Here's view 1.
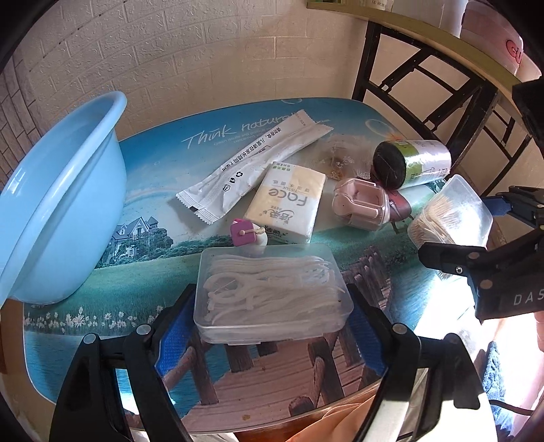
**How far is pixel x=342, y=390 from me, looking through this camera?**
approx. 0.099m

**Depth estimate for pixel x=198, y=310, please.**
approx. 0.089m

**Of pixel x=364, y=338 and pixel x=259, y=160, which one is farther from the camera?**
pixel x=259, y=160

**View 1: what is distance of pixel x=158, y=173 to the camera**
approx. 0.196m

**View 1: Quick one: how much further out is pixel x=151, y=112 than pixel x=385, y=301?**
approx. 0.369m

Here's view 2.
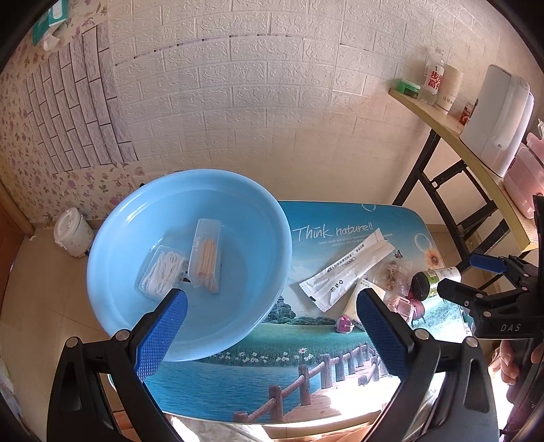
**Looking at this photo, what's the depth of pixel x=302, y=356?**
approx. 0.223m

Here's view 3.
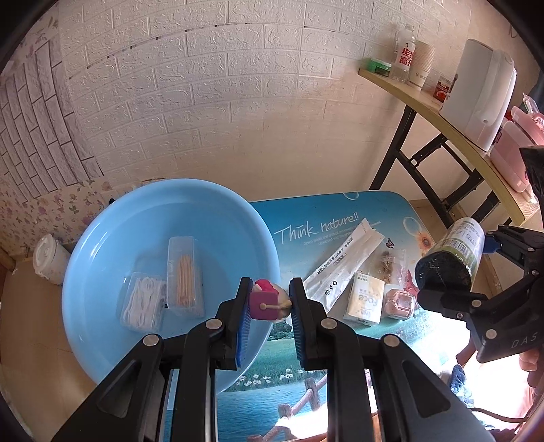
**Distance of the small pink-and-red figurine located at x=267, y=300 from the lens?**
approx. 0.099m

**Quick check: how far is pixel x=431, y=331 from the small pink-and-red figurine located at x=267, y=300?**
approx. 0.297m

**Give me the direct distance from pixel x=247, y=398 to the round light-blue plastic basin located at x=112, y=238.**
approx. 0.261m

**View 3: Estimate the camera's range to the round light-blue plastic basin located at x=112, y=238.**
approx. 0.220m

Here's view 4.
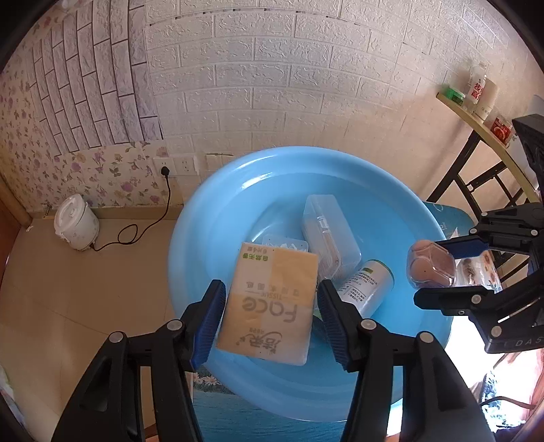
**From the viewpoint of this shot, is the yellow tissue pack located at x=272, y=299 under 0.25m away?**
yes

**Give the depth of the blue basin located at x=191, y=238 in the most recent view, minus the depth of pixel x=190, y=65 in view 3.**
-0.232m

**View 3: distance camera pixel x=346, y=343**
approx. 0.065m

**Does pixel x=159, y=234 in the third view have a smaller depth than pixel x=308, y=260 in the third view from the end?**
yes

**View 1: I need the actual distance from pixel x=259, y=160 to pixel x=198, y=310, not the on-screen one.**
approx. 0.137m

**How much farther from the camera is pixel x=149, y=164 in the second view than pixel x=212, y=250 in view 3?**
0.404m

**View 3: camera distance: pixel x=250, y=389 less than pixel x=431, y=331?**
yes

